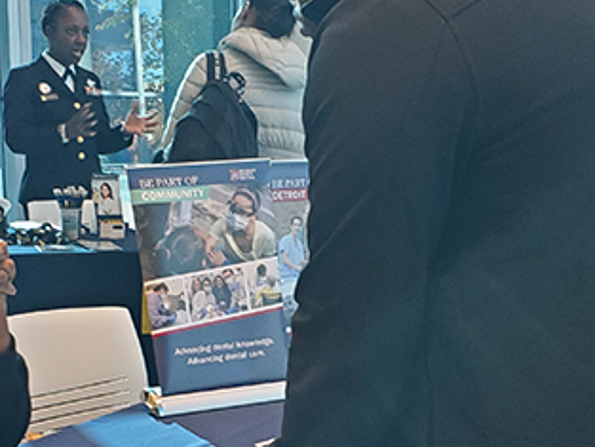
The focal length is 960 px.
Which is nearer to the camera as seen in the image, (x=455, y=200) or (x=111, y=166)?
(x=455, y=200)

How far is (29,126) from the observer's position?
4.32 meters

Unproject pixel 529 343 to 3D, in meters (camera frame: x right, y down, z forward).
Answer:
(0.23, 0.12, 0.98)

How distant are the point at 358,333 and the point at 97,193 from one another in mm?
2853

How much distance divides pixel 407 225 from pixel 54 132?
360cm

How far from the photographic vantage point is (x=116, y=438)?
1.84 m

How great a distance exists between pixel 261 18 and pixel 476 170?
8.79 feet

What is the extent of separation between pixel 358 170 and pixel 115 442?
3.41ft

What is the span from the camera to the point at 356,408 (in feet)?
3.24

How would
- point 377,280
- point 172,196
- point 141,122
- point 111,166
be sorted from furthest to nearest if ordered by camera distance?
point 111,166, point 141,122, point 172,196, point 377,280

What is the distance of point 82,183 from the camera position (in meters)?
4.48

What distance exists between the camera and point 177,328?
201cm

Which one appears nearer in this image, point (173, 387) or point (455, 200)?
point (455, 200)

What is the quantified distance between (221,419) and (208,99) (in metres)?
1.67

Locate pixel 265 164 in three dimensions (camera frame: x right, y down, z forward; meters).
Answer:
(-0.07, -0.13, 2.10)

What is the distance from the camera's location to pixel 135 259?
3.43 metres

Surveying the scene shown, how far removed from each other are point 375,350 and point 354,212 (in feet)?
0.47

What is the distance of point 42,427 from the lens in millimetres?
2207

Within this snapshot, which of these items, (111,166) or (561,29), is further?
(111,166)

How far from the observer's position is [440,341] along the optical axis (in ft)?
3.33

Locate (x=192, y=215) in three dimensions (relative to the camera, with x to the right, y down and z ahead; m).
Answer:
(-0.22, -0.02, 2.01)

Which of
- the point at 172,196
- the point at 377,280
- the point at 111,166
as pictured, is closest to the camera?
the point at 377,280

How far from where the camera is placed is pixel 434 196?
990mm
